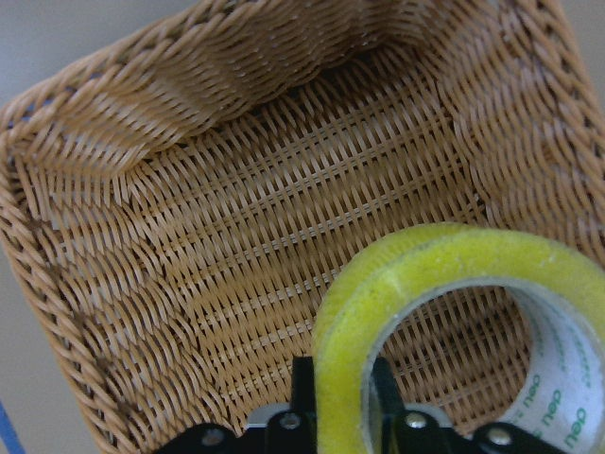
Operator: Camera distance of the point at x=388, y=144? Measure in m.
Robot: 0.232 meters
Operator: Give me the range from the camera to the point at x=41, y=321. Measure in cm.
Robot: 18.7 centimeters
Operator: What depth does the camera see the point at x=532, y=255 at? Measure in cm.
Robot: 12.5 centimeters
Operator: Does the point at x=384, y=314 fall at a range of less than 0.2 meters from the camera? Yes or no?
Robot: Yes
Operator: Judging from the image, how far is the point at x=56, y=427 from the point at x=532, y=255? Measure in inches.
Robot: 10.8 inches
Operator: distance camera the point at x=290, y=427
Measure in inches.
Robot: 4.4 inches
